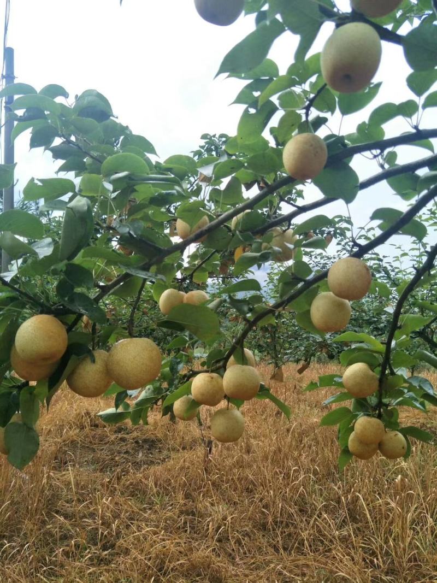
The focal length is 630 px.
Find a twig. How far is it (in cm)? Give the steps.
Location: (134, 310)
Edges: (129, 334), (143, 279)
Span in pixels = √((143 - 129)² + (334 - 279)²) = 57 px
Actual span ≈ 8.7 cm
Distance from the camera = focal length · actual span / span in pixels = 630 · 8.7 / 57 = 96.2 cm
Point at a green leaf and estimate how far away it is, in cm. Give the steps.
Location: (252, 49)
Edges: (216, 76), (281, 23)
Span in pixels = √((281 - 216)² + (76 - 23)²) = 84 px
Actual span ≈ 10.1 cm
Distance from the camera = focal length · actual span / span in pixels = 630 · 10.1 / 84 = 75.8 cm
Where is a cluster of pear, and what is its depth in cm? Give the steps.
Location: (86, 374)
Edges: (13, 347), (159, 371)
Span in pixels = √((159 - 13)² + (371 - 347)²) = 148 px
Actual span ≈ 21.8 cm
Distance from the camera = focal length · actual span / span in pixels = 630 · 21.8 / 148 = 92.8 cm
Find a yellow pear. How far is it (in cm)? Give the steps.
Location: (350, 57)
Edges: (337, 90), (365, 24)
Span in pixels = √((365 - 337)² + (90 - 24)²) = 72 px
Actual span ≈ 8.2 cm
Distance from the camera = focal length · actual span / span in pixels = 630 · 8.2 / 72 = 71.8 cm
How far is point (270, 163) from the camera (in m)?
1.03
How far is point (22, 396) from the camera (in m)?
1.00
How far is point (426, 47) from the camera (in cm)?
75.7
